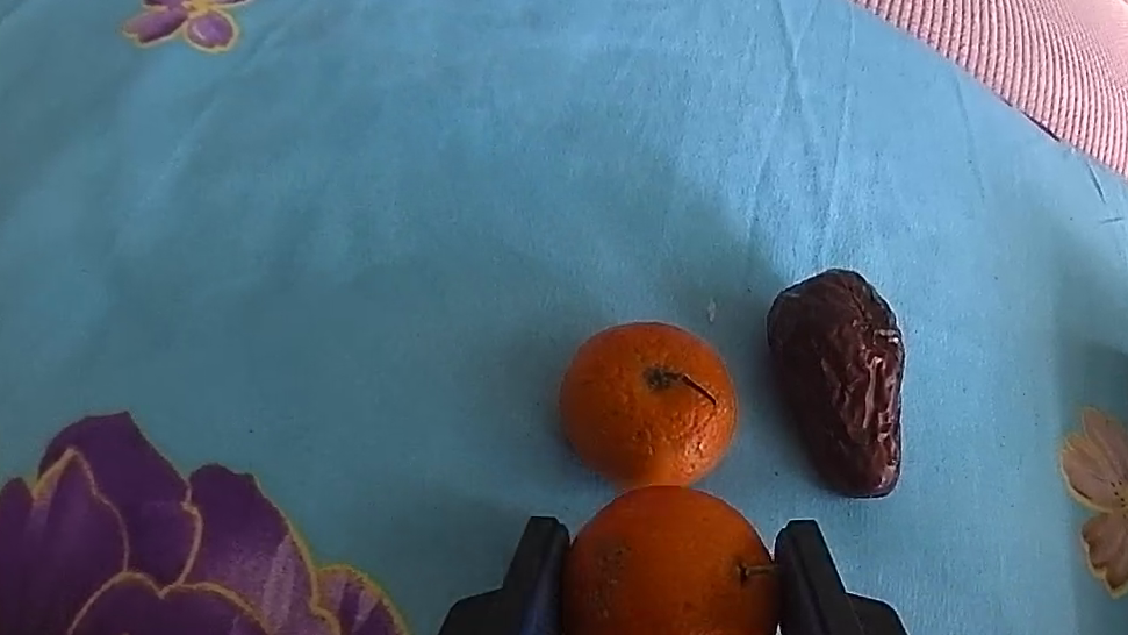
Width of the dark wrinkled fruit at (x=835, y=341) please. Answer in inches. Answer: Approximately 1.2in.
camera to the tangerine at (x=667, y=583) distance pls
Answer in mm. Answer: It's about 105mm away.
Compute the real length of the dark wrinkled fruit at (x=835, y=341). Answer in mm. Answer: close to 54mm
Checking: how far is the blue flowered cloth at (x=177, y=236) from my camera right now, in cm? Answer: Looks like 13.5cm.
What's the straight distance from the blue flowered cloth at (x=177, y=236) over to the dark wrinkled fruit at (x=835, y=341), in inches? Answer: Straight line: 6.1in.
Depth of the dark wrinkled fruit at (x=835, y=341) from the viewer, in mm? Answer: Looks like 161mm.
